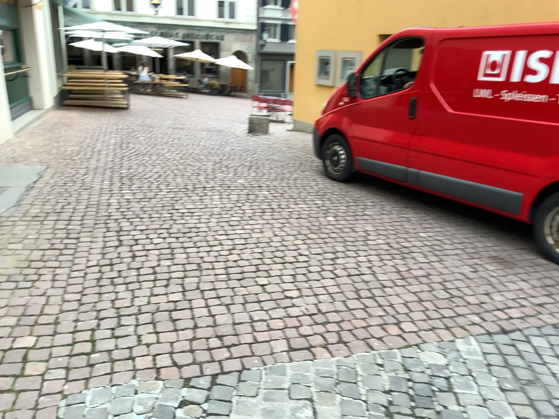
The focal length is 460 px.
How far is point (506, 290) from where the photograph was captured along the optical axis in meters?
3.33

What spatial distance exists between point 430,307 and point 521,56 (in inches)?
89.1

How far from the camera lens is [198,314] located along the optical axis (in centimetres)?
282

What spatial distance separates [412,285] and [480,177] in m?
1.46

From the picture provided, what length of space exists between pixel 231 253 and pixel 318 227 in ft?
3.40

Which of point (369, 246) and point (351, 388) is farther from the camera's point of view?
point (369, 246)

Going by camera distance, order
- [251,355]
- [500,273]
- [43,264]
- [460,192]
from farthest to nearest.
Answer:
[460,192], [500,273], [43,264], [251,355]

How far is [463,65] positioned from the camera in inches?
167

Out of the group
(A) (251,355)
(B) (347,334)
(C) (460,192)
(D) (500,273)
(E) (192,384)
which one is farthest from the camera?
(C) (460,192)

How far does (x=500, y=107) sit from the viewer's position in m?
3.95

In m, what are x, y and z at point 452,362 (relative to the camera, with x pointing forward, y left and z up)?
(2.48, -0.95, -0.82)

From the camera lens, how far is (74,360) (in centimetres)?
237

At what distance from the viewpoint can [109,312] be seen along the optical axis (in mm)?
2814

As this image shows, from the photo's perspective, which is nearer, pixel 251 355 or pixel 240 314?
pixel 251 355

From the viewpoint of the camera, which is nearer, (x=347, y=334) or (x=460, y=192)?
(x=347, y=334)

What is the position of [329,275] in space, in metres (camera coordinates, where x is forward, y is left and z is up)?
(3.44, -0.41, -0.48)

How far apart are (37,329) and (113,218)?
1.93 meters

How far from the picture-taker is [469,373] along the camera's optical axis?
2387 millimetres

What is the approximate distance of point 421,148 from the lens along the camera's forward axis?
4594mm

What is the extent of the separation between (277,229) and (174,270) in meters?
1.21

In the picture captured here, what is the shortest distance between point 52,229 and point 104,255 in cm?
77

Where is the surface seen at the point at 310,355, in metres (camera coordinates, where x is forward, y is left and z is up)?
(2.47, -0.19, -0.78)

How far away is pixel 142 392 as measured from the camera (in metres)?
2.13
